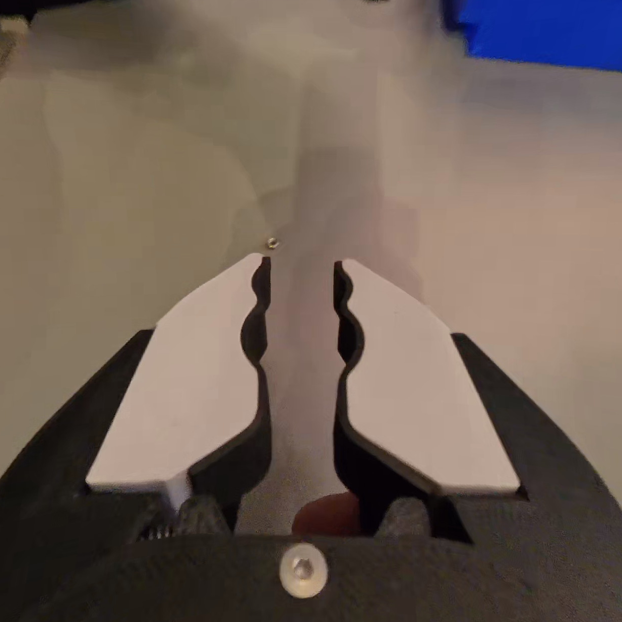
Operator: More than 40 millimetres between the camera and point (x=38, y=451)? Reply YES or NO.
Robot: YES
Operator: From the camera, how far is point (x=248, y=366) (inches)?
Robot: 3.4 inches
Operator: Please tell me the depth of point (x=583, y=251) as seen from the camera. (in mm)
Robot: 223 millimetres
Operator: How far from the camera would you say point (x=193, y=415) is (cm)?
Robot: 7.5 centimetres
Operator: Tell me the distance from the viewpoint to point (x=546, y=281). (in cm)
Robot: 21.5 centimetres
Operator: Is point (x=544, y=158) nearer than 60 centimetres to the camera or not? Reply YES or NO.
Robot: YES
